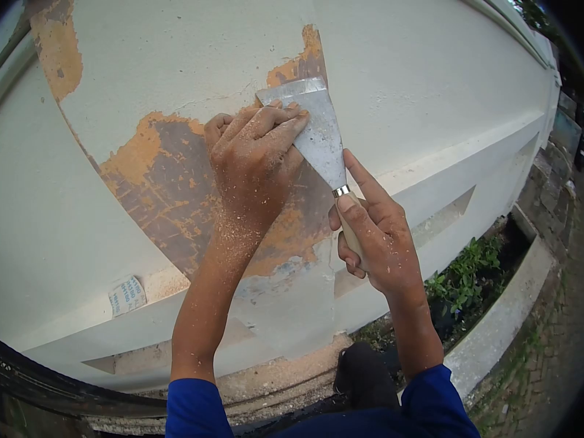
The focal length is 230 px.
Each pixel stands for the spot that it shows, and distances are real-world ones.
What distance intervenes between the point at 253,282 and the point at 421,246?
83.5cm

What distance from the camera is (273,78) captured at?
19.3cm

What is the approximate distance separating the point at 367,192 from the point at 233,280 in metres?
0.16

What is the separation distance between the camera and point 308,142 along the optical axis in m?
0.20

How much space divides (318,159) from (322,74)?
102 millimetres

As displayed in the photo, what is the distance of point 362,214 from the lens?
0.18 metres

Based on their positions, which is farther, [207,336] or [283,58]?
[207,336]

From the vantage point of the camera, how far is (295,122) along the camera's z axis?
0.599 feet

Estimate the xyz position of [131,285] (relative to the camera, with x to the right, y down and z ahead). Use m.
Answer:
(-0.316, 0.130, 0.345)

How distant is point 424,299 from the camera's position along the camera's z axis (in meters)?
0.19

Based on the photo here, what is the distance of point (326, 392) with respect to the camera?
94.9cm

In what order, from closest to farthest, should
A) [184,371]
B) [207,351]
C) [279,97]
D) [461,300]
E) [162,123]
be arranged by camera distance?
1. [162,123]
2. [279,97]
3. [184,371]
4. [207,351]
5. [461,300]

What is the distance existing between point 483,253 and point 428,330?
8.747 ft

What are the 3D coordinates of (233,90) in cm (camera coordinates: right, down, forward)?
(-5.4, -12.5, 18.5)

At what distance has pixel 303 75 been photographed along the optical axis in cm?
20.1

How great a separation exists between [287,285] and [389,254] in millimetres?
332

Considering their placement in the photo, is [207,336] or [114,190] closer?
[114,190]

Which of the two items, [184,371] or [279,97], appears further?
[184,371]

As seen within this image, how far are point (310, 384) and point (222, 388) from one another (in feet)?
1.68

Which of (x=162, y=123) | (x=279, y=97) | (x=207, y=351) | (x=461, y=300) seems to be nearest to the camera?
(x=162, y=123)

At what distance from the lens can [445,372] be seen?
213 mm

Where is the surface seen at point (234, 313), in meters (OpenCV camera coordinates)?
(-0.131, 0.218, 0.472)

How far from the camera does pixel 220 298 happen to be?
0.762ft
